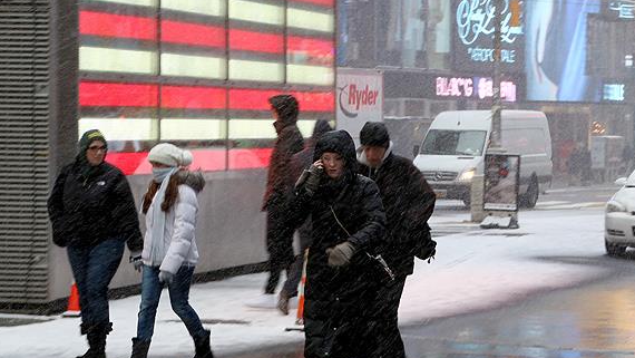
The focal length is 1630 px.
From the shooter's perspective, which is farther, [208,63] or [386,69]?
[386,69]

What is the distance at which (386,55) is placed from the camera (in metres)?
62.5

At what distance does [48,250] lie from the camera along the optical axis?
1537 centimetres

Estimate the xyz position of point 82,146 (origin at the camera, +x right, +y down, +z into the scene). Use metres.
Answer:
(-1.78, -0.25, 12.36)

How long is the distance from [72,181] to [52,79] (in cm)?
332

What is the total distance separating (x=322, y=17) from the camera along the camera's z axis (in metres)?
22.6

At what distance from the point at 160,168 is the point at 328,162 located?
9.46 feet

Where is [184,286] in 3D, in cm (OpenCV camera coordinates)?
(-98, 79, 1201)

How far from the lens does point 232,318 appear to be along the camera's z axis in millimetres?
15310

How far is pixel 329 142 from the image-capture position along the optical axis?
9.37 m

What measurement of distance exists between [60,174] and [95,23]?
4.05 meters

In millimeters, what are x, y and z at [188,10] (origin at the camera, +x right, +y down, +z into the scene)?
(-1474, -1928, 18678)

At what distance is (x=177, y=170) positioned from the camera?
12.1 metres

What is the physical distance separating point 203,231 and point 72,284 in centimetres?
326

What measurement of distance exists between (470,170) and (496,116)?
3.55 metres

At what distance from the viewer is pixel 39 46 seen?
15439mm

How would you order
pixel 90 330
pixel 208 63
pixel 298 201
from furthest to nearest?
pixel 208 63, pixel 90 330, pixel 298 201

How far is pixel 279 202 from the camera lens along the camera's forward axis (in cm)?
1527

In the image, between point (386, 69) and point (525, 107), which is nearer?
point (386, 69)

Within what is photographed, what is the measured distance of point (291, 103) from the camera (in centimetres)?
1527

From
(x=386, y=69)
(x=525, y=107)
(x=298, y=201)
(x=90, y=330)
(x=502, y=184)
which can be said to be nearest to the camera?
(x=298, y=201)

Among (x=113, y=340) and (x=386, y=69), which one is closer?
(x=113, y=340)

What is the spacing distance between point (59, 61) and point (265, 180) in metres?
5.57
